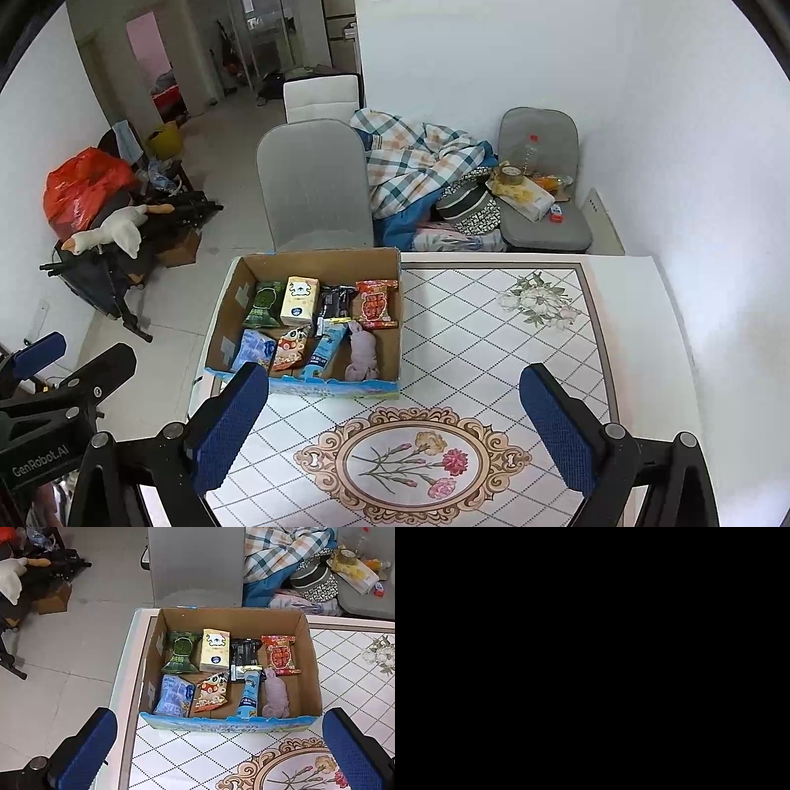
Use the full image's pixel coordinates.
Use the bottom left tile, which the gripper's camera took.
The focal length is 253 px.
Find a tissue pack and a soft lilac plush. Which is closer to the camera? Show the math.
Tissue pack: at (215, 645), depth ≈ 56.5 cm
Soft lilac plush: at (275, 693), depth ≈ 50.4 cm
Depths: 50.4 < 56.5
Closer: soft lilac plush
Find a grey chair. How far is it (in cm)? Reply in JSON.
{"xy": [196, 558], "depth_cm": 96.4}
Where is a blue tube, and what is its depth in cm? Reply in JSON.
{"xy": [249, 693], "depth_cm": 47.2}
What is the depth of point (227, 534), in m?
0.889
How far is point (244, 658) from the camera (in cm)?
57.2
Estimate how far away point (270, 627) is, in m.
0.591
